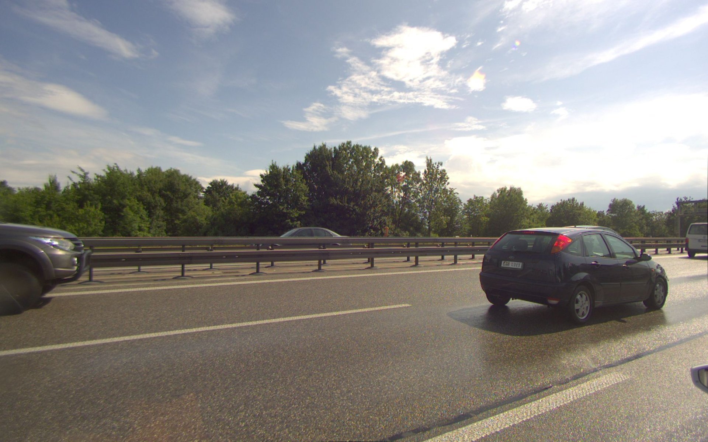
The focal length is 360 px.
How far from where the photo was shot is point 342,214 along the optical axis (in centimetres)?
3957

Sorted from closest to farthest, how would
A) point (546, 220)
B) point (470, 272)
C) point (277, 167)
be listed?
point (470, 272) → point (277, 167) → point (546, 220)

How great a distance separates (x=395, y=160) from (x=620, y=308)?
4319cm

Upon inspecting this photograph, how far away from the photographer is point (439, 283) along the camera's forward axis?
8958mm

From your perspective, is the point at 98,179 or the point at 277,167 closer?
the point at 277,167

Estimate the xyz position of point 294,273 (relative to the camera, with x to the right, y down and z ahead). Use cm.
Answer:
(-173, 134, 1014)

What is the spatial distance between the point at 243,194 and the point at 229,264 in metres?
27.2

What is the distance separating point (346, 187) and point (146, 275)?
31.2 m

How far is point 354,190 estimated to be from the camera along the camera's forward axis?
39.6m

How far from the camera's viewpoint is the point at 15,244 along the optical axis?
5858 millimetres

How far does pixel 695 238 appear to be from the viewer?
2063cm

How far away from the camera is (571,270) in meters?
5.62

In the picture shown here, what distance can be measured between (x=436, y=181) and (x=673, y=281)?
38.7 m

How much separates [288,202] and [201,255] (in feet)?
90.5

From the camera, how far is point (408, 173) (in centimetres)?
5026

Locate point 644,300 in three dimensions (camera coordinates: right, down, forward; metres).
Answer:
(5.46, 1.40, 6.87)

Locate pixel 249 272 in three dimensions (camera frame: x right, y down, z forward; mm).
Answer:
(-3008, 1320, 10201)

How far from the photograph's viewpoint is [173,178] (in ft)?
174

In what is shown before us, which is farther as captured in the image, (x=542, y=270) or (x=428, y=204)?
(x=428, y=204)

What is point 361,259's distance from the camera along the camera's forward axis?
14.8 m

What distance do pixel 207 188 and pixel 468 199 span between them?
49456mm

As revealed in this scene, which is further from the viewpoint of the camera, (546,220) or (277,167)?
(546,220)

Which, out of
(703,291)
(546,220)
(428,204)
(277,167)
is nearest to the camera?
(703,291)
